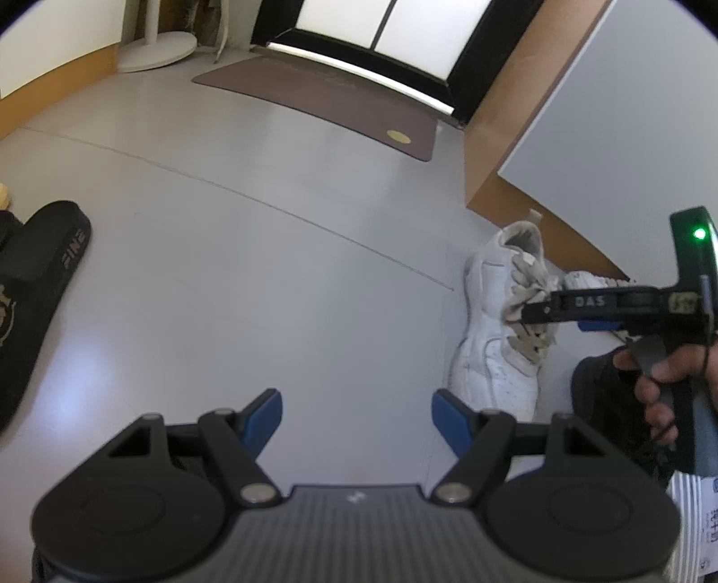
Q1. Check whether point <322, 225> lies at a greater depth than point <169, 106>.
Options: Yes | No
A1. No

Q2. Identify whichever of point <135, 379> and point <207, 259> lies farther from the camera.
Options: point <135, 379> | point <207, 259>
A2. point <207, 259>

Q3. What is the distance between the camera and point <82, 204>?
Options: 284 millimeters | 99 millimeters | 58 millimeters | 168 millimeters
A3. 284 millimeters

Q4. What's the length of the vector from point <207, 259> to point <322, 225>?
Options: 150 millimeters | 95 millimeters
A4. 150 millimeters

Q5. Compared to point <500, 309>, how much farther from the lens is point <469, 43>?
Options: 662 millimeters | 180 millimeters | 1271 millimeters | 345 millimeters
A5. 345 millimeters

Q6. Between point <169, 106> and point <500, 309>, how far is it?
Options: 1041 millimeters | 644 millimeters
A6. 644 millimeters

